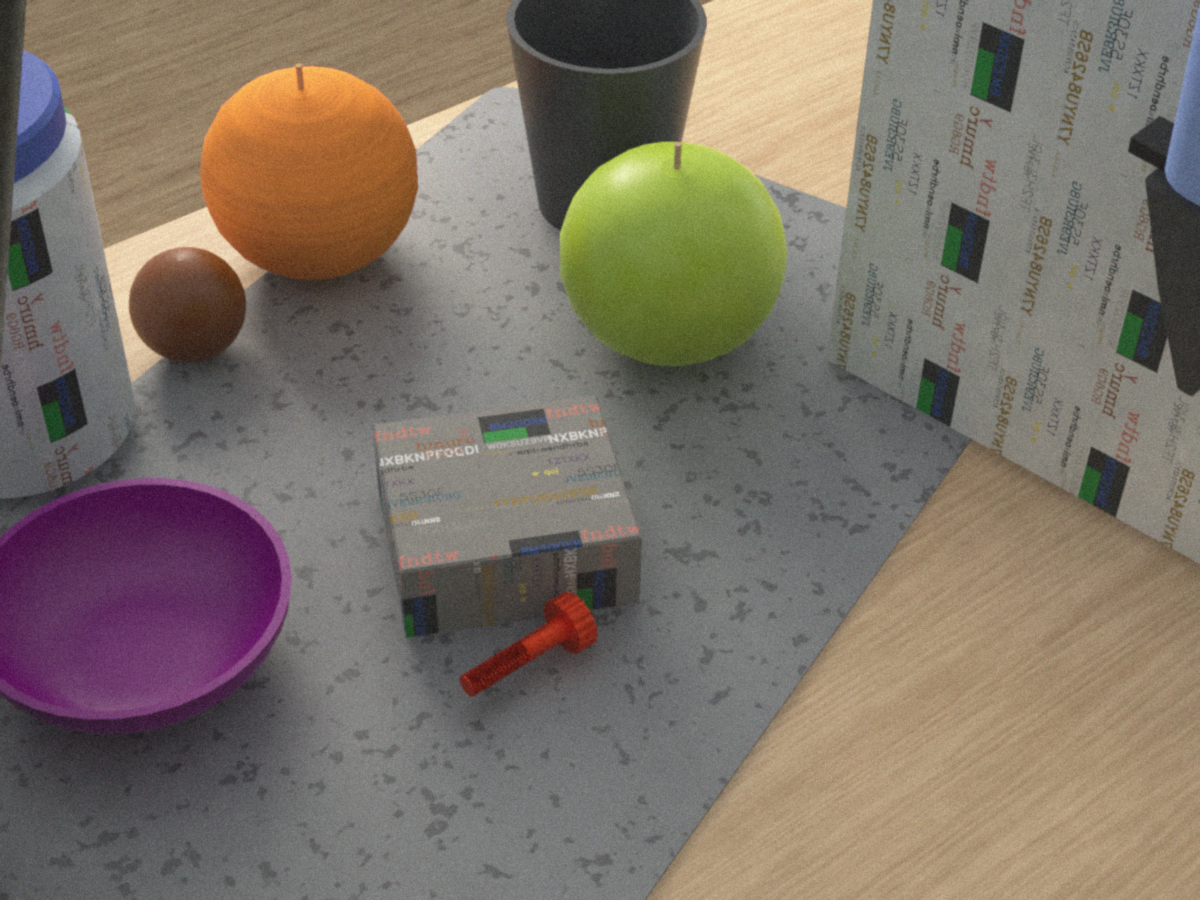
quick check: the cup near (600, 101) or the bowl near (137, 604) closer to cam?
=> bowl
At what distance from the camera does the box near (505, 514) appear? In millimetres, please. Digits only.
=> 620
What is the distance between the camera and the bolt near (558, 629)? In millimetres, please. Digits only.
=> 610
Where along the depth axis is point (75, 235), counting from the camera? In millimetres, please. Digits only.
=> 615
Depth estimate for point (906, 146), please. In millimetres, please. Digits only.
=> 643
